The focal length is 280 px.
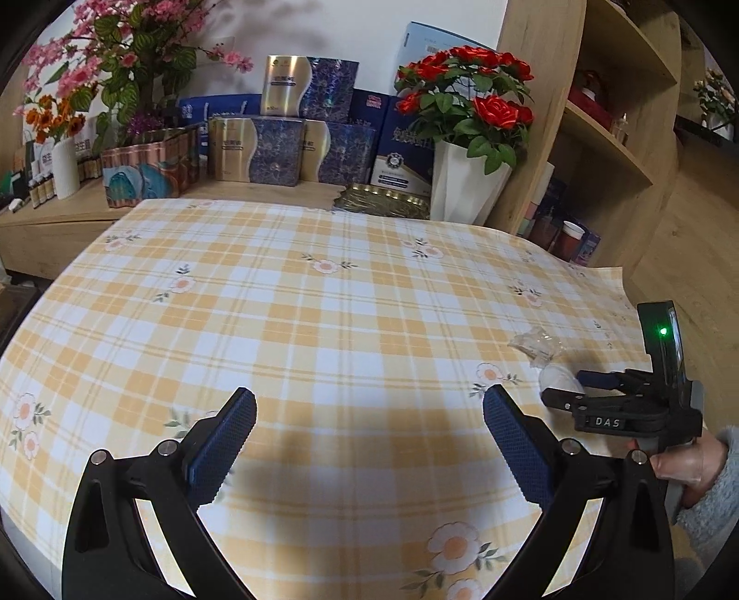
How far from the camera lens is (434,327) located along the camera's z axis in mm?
290

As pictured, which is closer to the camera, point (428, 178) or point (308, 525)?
point (308, 525)

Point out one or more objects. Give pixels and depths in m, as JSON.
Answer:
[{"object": "lid", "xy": [561, 377], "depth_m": 0.262}, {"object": "tablecloth", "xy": [324, 314], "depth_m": 0.270}, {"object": "gold tray", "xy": [384, 201], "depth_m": 0.645}]

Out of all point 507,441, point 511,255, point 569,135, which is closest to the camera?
point 507,441

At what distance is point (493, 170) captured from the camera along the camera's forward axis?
39.9 cm

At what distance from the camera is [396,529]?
0.136 m

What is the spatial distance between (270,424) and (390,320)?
157mm

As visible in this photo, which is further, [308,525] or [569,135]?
[569,135]

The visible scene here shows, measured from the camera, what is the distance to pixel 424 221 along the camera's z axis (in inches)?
20.11

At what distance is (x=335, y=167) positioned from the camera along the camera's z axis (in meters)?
0.646

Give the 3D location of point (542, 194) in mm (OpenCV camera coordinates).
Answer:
(399, -258, 524)

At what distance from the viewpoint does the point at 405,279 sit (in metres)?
0.349

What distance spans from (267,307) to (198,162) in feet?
1.889

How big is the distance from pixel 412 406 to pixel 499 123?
16.86 inches

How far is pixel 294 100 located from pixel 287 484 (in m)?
0.701

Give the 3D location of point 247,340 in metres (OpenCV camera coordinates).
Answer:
(-0.102, 0.029, 0.225)

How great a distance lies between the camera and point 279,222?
39.9 cm

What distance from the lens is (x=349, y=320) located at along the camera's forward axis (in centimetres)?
27.1
